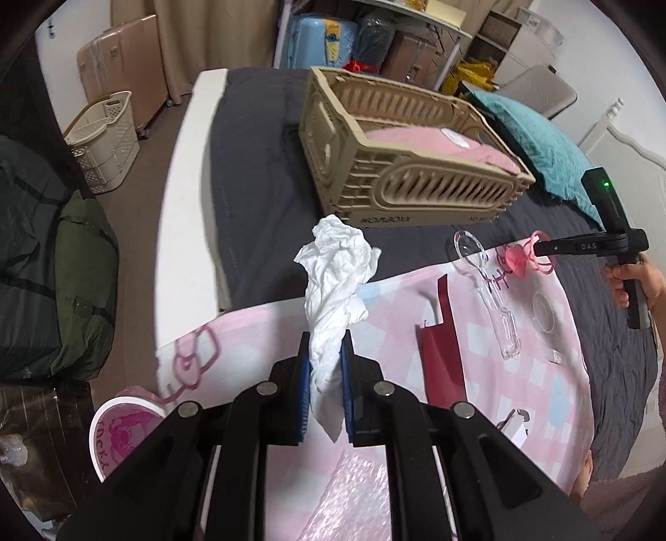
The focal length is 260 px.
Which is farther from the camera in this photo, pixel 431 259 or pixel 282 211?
pixel 431 259

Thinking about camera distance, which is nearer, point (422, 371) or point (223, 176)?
point (422, 371)

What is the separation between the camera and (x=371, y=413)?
71 mm

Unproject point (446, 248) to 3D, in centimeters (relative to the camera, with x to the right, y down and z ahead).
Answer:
(14.9, -3.9, 30.1)

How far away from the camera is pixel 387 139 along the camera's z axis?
0.893ft

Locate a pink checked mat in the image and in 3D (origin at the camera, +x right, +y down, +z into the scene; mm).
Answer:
(516, 395), at (233, 145, 230)

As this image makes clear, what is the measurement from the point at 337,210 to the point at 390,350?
14.3 cm

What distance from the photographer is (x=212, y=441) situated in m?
0.06

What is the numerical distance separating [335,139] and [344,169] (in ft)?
0.13

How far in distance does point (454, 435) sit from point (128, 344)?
0.81 metres

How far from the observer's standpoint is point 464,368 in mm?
233

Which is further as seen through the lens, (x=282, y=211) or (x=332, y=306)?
(x=282, y=211)

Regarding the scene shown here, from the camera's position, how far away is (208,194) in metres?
0.26

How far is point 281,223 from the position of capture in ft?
0.82

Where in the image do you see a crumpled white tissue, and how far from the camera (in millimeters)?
(336,274), 133 millimeters

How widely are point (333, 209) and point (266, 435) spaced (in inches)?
8.70

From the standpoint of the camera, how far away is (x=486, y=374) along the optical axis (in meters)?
0.23

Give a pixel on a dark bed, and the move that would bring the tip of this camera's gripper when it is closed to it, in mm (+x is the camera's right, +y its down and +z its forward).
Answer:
[254,178], offset (-85, -148, 135)

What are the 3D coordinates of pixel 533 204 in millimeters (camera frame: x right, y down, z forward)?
(464, -169, 426)

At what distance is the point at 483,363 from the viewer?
24.0 cm
